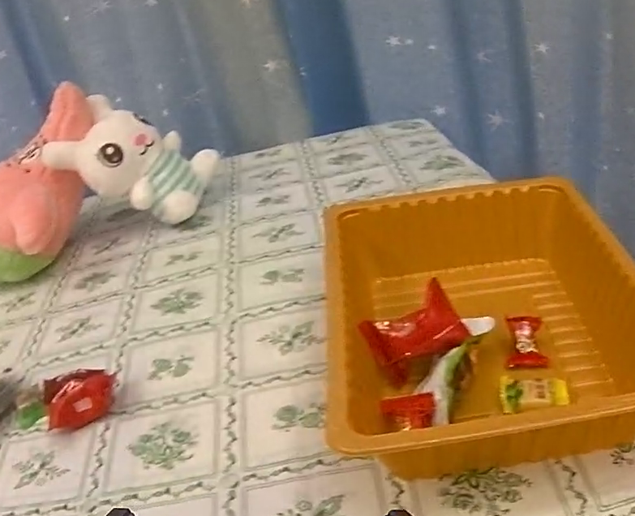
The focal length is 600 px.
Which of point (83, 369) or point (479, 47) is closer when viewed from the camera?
point (83, 369)

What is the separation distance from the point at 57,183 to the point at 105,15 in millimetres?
370

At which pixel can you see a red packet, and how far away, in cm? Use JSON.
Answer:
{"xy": [415, 335], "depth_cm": 38.9}

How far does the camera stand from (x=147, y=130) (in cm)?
67.9

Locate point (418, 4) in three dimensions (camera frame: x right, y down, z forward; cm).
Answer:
(14.9, -36.8, 81.4)

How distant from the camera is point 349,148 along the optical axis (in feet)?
2.650

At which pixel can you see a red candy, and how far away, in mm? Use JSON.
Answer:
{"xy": [526, 341], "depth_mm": 395}

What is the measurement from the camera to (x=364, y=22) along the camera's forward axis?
852mm

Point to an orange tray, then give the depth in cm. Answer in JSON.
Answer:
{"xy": [448, 197], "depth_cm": 49.8}

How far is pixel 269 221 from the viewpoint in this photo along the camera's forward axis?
64.8cm

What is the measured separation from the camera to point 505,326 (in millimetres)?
436

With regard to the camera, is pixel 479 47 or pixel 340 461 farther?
pixel 479 47

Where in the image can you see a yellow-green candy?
(533, 396)

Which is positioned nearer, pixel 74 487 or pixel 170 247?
pixel 74 487

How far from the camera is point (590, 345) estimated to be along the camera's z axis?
0.404 m

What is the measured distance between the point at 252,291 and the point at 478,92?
0.560 metres

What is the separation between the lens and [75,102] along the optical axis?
660mm

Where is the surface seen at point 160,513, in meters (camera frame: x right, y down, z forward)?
(-0.097, 0.157, 0.345)

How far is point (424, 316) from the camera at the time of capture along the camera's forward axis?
1.286 ft

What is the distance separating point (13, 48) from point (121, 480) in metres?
0.869

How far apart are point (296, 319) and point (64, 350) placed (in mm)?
217
